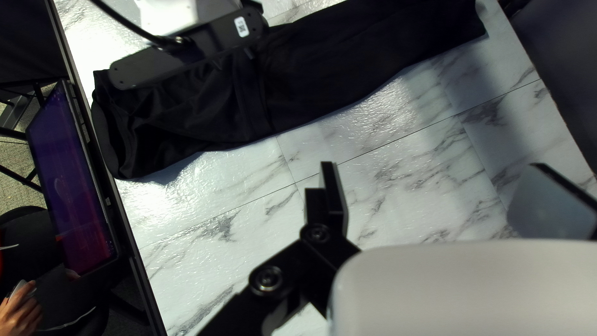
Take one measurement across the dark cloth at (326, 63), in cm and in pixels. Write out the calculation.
Actual span ~ 70.7 cm
Opposite edges: (95, 130), (480, 20)
Span in the image = sqrt((480 - 95)**2 + (130 - 20)**2) = 400 px
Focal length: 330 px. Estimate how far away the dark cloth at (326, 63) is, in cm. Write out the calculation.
Distance = focal length * actual span / span in the image = 330 * 70.7 / 400 = 58.3 cm
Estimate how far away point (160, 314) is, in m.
0.571
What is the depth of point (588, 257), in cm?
7.5
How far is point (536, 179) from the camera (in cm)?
13.5
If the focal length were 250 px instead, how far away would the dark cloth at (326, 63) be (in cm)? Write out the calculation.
Distance = focal length * actual span / span in the image = 250 * 70.7 / 400 = 44.2 cm
